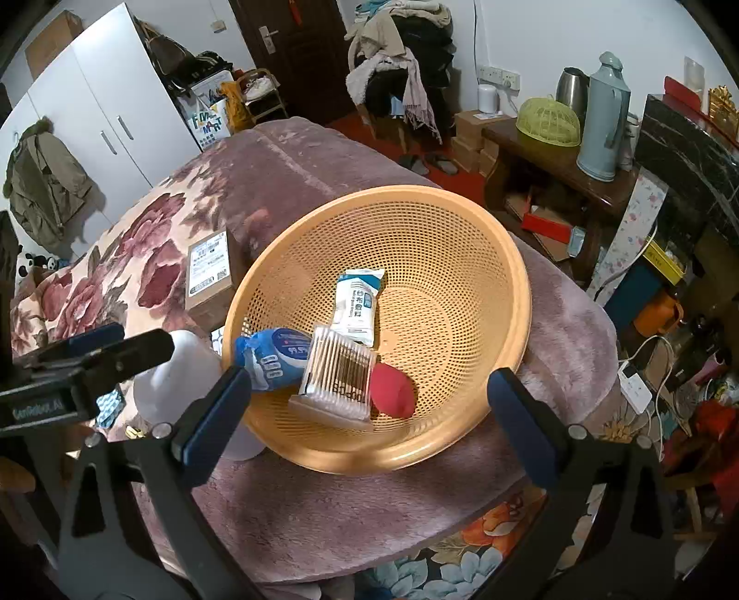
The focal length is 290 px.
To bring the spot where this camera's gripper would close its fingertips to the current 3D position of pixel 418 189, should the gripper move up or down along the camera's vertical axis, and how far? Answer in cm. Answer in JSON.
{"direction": "up", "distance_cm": 14.4}

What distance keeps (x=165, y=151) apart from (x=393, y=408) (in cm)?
187.5

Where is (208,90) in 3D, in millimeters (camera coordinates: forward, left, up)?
(1226, 973, 1271)

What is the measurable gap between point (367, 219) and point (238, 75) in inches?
73.83

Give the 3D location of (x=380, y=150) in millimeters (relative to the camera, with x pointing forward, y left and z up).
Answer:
(1653, -102, 921)

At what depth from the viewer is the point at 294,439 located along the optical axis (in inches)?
7.27

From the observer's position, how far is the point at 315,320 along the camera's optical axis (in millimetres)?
343

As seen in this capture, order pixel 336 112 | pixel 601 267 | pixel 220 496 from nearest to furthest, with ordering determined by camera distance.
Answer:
1. pixel 220 496
2. pixel 601 267
3. pixel 336 112

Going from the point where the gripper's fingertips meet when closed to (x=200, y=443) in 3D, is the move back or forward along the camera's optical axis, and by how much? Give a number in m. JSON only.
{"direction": "back", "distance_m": 0.061}

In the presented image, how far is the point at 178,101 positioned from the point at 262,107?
56.8 centimetres

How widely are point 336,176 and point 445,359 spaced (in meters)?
0.42

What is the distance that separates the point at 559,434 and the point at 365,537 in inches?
9.38

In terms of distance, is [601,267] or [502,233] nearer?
[502,233]

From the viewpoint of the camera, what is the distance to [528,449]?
0.07 metres

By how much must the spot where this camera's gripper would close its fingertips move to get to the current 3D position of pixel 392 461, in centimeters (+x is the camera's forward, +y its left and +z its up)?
(1.6, -1.5, -6.1)

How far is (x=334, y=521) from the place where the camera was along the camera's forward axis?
0.688ft

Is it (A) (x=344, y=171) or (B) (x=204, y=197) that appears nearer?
(A) (x=344, y=171)

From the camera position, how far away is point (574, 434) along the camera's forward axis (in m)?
0.06

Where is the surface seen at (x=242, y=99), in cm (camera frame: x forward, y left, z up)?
(132.4, 75.2, 119.6)

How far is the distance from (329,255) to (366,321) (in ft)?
0.32

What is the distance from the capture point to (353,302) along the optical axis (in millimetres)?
314

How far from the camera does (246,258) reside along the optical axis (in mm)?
479

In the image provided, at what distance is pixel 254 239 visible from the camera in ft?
1.65

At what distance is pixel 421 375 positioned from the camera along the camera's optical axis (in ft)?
0.89

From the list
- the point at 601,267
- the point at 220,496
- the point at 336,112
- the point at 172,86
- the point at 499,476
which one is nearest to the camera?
the point at 499,476

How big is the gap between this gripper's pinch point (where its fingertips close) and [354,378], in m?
0.13

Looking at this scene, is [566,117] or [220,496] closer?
[220,496]
